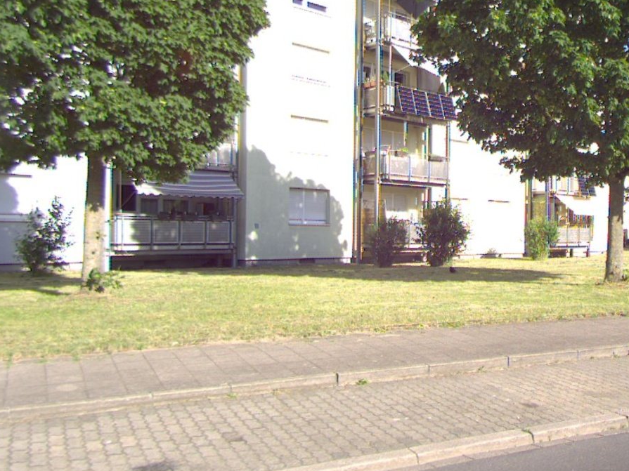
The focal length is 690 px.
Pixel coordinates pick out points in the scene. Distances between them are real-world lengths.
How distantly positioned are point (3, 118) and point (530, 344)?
815 cm

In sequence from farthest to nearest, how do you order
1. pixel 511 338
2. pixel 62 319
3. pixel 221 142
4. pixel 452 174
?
pixel 452 174
pixel 221 142
pixel 62 319
pixel 511 338

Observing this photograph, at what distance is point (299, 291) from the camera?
44.2ft

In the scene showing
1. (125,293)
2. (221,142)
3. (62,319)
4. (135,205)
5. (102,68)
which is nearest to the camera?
(62,319)

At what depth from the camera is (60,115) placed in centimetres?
1097

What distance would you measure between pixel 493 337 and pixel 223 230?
731 inches

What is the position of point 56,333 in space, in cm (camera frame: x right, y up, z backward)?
(-286, -106, -851)

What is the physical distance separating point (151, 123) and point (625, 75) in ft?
26.6

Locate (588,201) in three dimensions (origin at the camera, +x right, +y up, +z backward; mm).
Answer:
(15607, 1872, -37541)

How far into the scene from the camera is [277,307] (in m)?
10.9

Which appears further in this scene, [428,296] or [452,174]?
[452,174]

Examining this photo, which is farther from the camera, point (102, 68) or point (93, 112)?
point (102, 68)

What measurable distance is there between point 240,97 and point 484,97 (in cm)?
584

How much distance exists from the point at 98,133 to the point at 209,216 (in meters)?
14.8

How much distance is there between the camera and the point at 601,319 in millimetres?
9804

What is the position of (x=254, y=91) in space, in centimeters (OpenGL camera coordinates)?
(-215, 522, -2679)

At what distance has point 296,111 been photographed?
91.6 feet

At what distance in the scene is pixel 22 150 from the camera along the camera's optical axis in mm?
12001

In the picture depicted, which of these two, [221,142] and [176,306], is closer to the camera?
[176,306]

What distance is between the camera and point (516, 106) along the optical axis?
55.2ft

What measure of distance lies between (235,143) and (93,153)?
51.6 ft

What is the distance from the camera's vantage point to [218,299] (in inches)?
484

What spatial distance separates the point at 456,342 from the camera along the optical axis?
26.7ft
